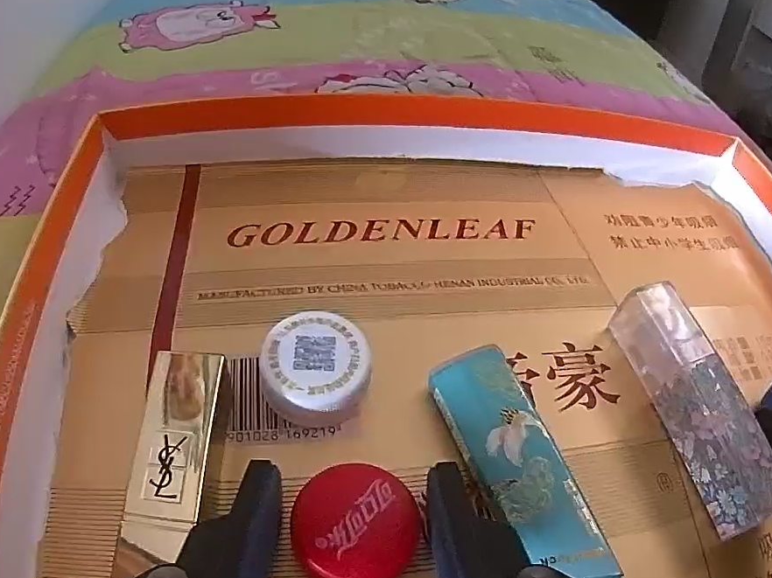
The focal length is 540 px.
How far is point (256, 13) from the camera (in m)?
0.342
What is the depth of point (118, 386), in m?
0.143
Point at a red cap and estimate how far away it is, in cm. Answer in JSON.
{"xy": [356, 526], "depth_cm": 11.2}
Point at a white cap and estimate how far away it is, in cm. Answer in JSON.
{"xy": [315, 363], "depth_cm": 13.6}
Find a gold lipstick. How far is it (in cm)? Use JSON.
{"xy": [177, 435], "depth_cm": 11.7}
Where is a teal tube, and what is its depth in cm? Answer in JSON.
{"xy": [512, 468], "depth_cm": 12.3}
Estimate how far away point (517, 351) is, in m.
0.158
